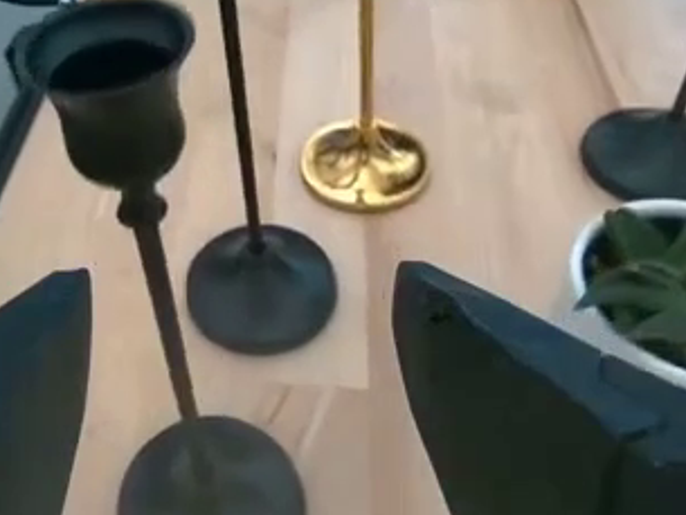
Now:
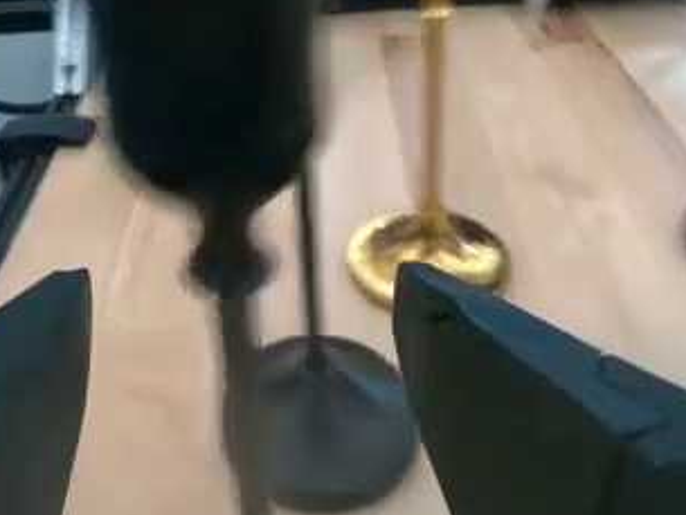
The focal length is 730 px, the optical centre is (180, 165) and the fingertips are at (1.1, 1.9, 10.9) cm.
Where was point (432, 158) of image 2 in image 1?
[365, 86]
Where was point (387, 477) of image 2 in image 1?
[309, 329]
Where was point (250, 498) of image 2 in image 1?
[174, 346]
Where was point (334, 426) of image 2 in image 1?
[270, 295]
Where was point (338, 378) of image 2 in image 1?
[273, 259]
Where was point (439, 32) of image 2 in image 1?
out of view
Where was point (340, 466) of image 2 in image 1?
[274, 323]
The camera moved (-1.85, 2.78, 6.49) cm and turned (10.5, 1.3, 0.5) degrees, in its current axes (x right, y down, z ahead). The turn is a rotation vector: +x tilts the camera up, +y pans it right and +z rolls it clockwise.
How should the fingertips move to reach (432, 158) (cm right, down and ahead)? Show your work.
In image 1: (365, 86)
Lens distortion: small
With the camera's turn undone = (365, 86) rotated by (-10.5, -1.3, -0.5) degrees = (347, 219)
Shift in x = 347 - 432 = -85 px
Pixels from centre = 347 - 180 = 167 px
Depth = (focal length * move right - pixels from centre * move ahead) / shift = (730 * (-1.85) - 167 * 6.49) / (-85) = (-1350.5 - 1083.83) / (-85) = -2434.33 / (-85) = 28.6 cm
Right of the camera = (x - centre x) * depth / focal length = (432 - 180) * 28.6 / 730 = 9.9 cm
Down from the camera = (y - centre y) * depth / focal length = (158 - 165) * 28.6 / 730 = -0.3 cm
From the fingertips = (right, down, depth) - fingertips = (9.9, -0.3, 28.6) - (1.1, 1.9, 10.9) = (8.8, -2.2, 17.7) cm
Between the fingers? no
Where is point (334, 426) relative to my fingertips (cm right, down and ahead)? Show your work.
In image 1: (270, 295)
Lens distortion: small
With the camera's turn undone = (270, 295) rotated by (-10.5, -1.3, -0.5) degrees = (259, 438)
Shift in x = 259 - 334 = -75 px
Pixels from centre = 259 - 180 = 79 px
Depth = (focal length * move right - pixels from centre * move ahead) / shift = (730 * (-1.85) - 79 * 6.49) / (-75) = (-1350.5 - 512.71) / (-75) = -1863.21 / (-75) = 24.8 cm
Right of the camera = (x - centre x) * depth / focal length = (334 - 180) * 24.8 / 730 = 5.2 cm
Down from the camera = (y - centre y) * depth / focal length = (426 - 165) * 24.8 / 730 = 8.9 cm
From the fingertips = (right, down, depth) - fingertips = (5.2, 8.9, 24.8) - (1.1, 1.9, 10.9) = (4.1, 7.0, 13.9) cm
Between the fingers? no
